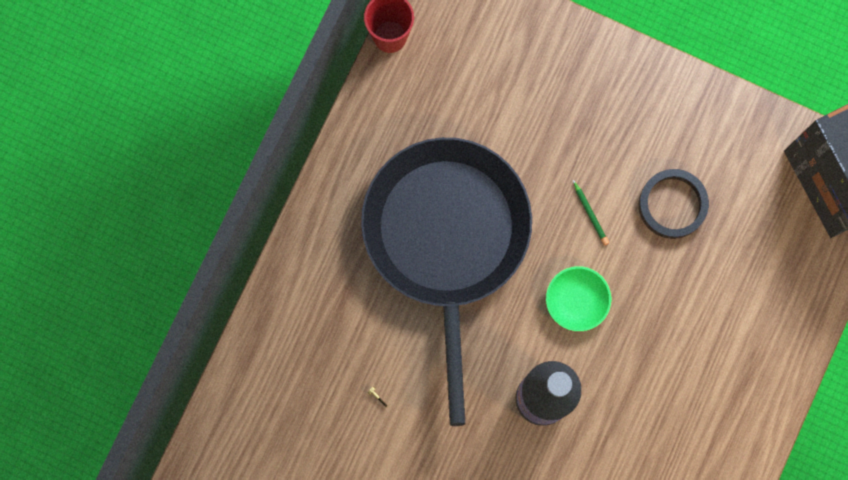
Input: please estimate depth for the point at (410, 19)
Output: About 2.51m.
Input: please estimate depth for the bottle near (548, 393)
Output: About 2.26m.
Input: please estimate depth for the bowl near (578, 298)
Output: About 2.54m.
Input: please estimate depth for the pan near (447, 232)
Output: About 2.55m.
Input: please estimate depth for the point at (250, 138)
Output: About 3.37m.
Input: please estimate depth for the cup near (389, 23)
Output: About 2.59m.
